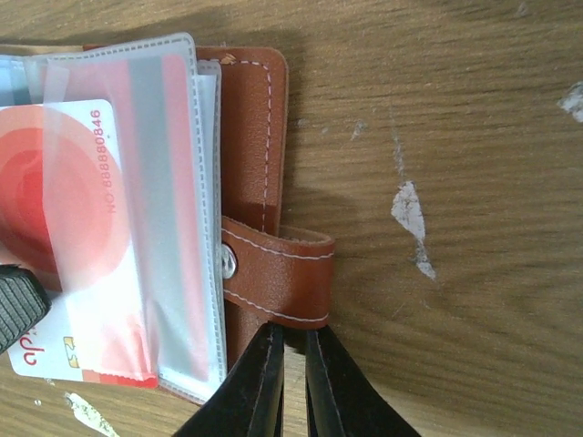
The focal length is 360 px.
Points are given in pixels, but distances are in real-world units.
Calculate the distance from point column 466, row 86 to point column 493, row 411. Answer: 0.075 m
Point column 214, row 56 — depth? Answer: 0.082 m
Looking at this photo, is point column 328, row 391 or point column 493, row 411 farther from where the picture was taken? Answer: point column 493, row 411
